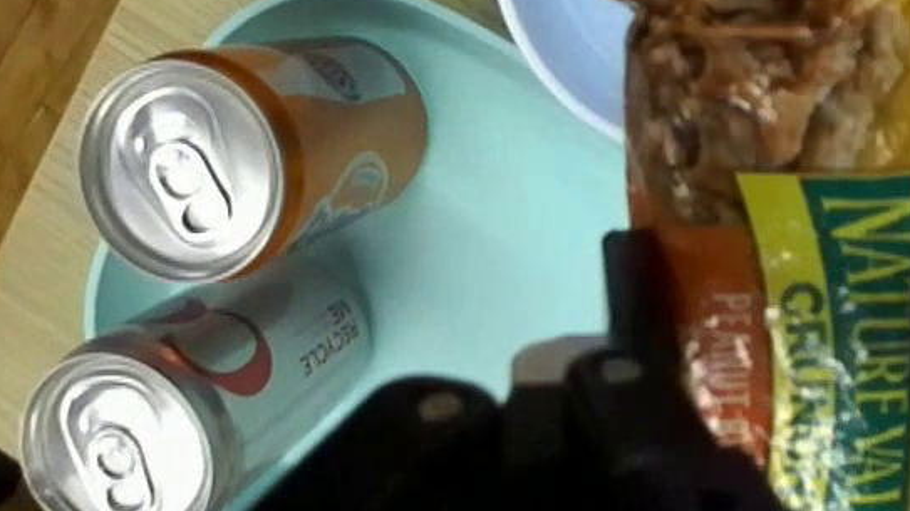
Check whether the width of the orange can is under 0.13 meters. (Y/N) Answer: Y
Estimate the distance from the camera to the teal tray. (in meters) Round it. Reply in plain English. Answer: The camera is 0.40 meters from the teal tray.
depth from camera for the orange can
(in meters) Round it. Reply in plain English. Answer: Its depth is about 0.29 meters.
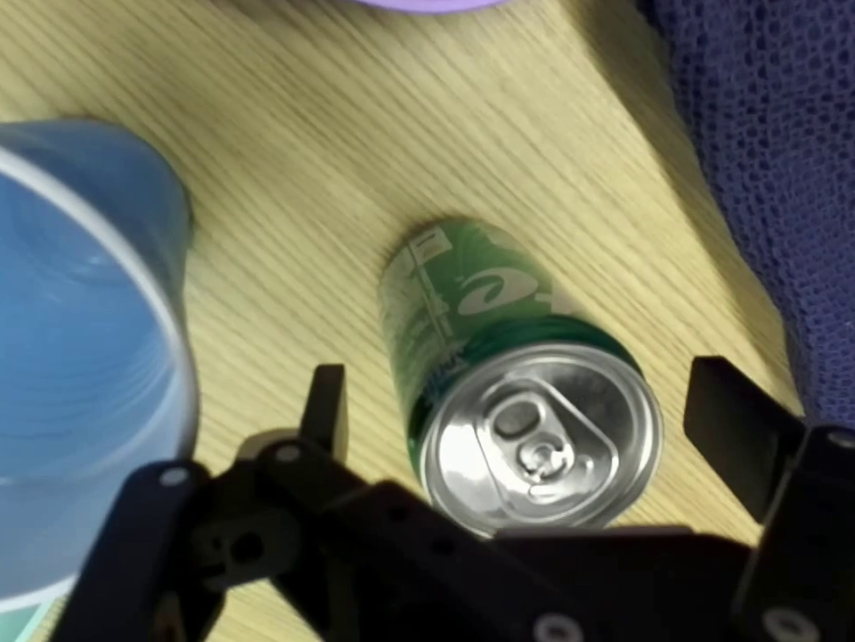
Check whether the width of the green can is under 0.08 meters. (Y/N) Answer: Y
Estimate the distance from the camera to the green can. (in meters) Round it. Reply in plain English. Answer: The camera is 0.14 meters from the green can.
depth from camera for the navy cloth
(in meters) Round it. Reply in plain English. Answer: Its depth is about 0.19 meters.
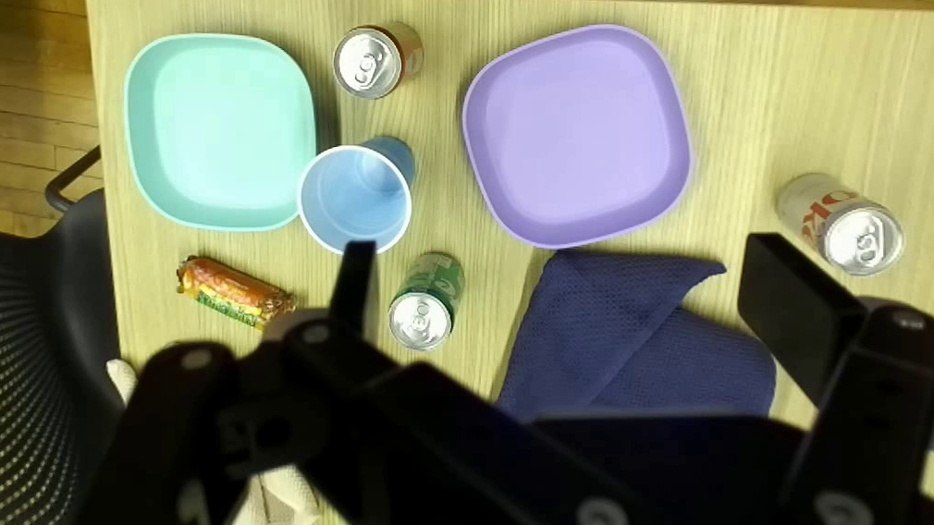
Check whether the width of the purple plate is under 0.1 meters. (Y/N) Answer: N
Estimate the distance from the camera to the silver Diet Coke can at (x=848, y=226). (in meters) Round it. Reply in plain English. Answer: The camera is 0.51 meters from the silver Diet Coke can at (x=848, y=226).
depth from camera for the purple plate
(in meters) Round it. Reply in plain English. Answer: Its depth is about 0.61 meters.
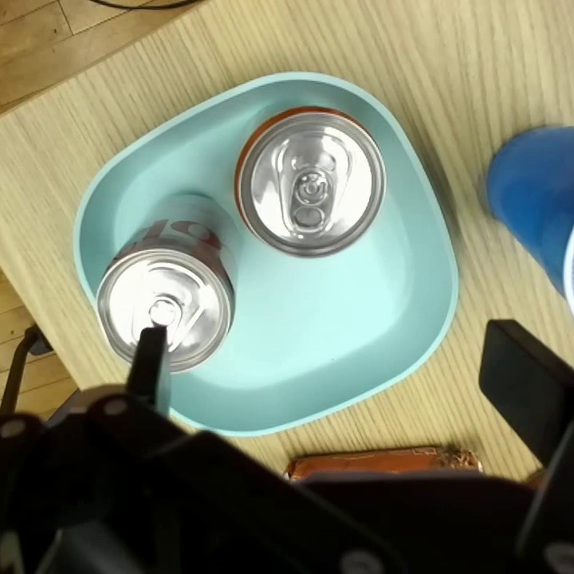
Check whether the width of the silver can at (x=312, y=166) is under 0.08 meters. (Y/N) Answer: Y
Estimate the distance from the camera to the silver can at (x=312, y=166). (in meters) Round it. Reply in plain English. Answer: The camera is 0.21 meters from the silver can at (x=312, y=166).
depth from camera for the teal plate
(in meters) Round it. Reply in plain English. Answer: Its depth is about 0.35 meters.
